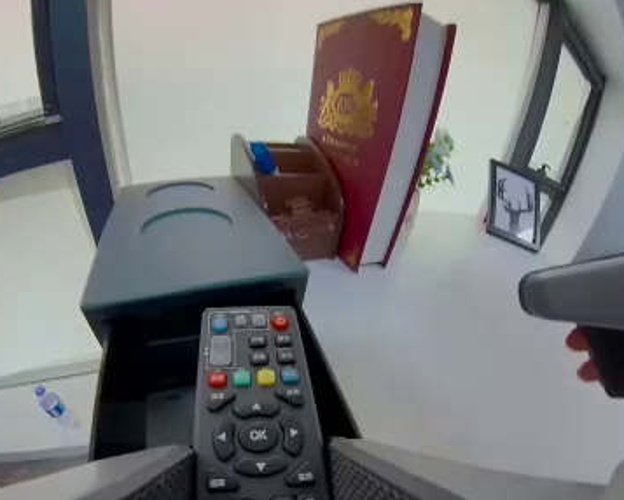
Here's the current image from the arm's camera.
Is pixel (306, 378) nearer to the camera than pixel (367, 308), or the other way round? pixel (306, 378)
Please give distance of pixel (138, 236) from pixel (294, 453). ~195 mm
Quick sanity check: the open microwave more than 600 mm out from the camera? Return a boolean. I can't find the open microwave in this picture.
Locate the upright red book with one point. (378, 116)
